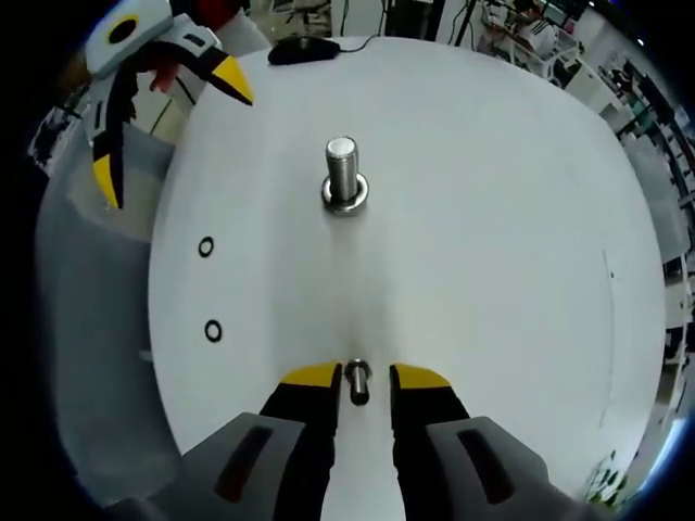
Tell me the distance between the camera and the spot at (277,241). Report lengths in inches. 7.0 in.
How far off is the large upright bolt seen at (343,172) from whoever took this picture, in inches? 5.2 in.
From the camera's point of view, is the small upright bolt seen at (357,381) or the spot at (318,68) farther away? The spot at (318,68).
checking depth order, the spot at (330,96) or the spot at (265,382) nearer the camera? The spot at (265,382).
